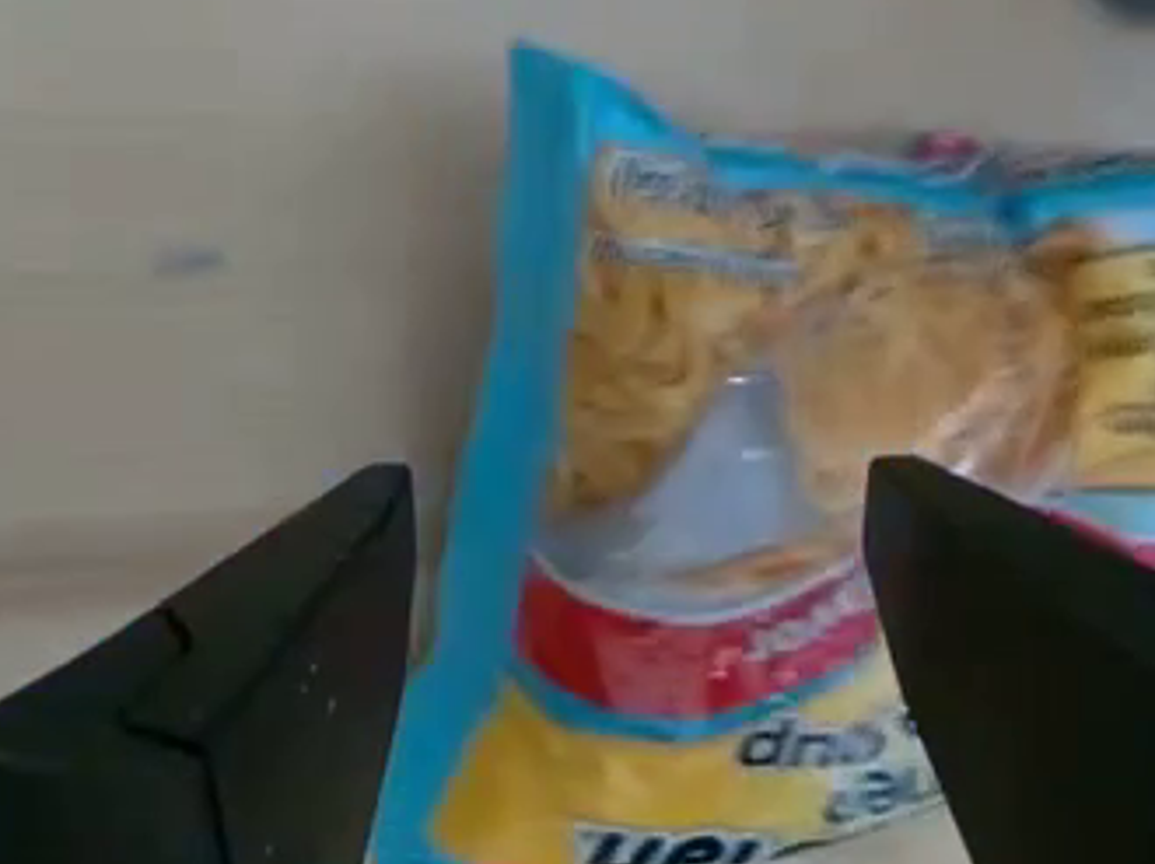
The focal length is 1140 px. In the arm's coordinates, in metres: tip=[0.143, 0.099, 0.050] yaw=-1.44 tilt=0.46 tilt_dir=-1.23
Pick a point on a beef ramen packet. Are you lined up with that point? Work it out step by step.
Beef ramen packet: at (785, 316)
Spot straight below the gripper: (562, 444)
Gap right in the picture ≈ 0.025 m
Gap up in the picture ≈ 0.013 m
Picture right, in the arm's axes = (cos(yaw), sin(yaw)) = (cos(-1.44), sin(-1.44)) = (0.130, -0.991)
Picture up, in the arm's axes = (-sin(yaw), cos(yaw)) = (0.991, 0.130)
Move = gap right × picture right + gap up × picture up = 0.025 × (0.130, -0.991) + 0.013 × (0.991, 0.130) = (0.016, -0.023) m
Target = tip + move = (0.143, 0.099) + (0.016, -0.023) = (0.159, 0.076) m
Distance to move = √(0.016² + (-0.023)²) = 0.028 m
Lined up (within 0.02 m)? 0.028 ≥ 0.02, so no
